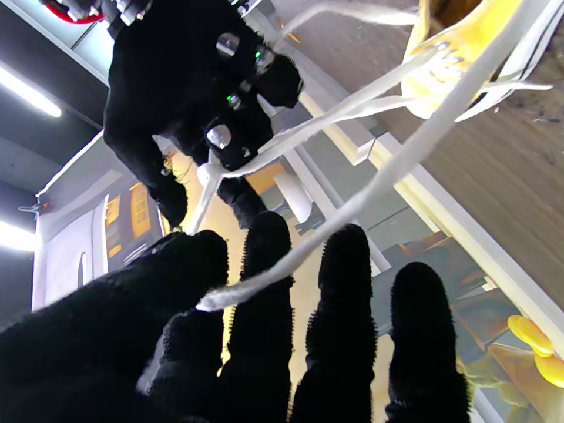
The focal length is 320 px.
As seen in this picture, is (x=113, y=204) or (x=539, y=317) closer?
(x=539, y=317)

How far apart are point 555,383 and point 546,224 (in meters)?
0.209

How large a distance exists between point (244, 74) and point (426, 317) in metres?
0.151

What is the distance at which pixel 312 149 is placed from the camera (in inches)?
27.75

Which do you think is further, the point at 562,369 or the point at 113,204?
the point at 113,204

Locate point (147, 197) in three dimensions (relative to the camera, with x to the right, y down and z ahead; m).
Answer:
(-0.380, -0.038, 0.881)

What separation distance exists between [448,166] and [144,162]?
41.7 centimetres

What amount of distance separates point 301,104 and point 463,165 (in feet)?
1.484

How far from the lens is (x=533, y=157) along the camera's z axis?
289 millimetres

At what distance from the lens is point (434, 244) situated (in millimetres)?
516

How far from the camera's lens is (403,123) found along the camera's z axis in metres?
0.561

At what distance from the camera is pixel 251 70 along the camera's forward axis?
0.600 feet

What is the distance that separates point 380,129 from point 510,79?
420 mm

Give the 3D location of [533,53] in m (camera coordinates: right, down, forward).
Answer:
(0.156, -0.099, 0.218)

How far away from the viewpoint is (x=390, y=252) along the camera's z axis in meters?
0.536

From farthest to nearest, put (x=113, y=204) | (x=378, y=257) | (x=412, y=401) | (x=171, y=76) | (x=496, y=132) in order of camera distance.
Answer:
(x=113, y=204) → (x=378, y=257) → (x=496, y=132) → (x=171, y=76) → (x=412, y=401)

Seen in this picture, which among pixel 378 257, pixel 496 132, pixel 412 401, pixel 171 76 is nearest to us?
pixel 412 401

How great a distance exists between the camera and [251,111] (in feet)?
0.637

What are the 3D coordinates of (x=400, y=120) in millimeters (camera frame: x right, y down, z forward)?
(197, -151, 562)

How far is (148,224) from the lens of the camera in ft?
2.712

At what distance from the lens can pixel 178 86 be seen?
0.181 metres

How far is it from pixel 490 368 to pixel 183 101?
47.5 cm

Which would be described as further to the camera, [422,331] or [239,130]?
[239,130]
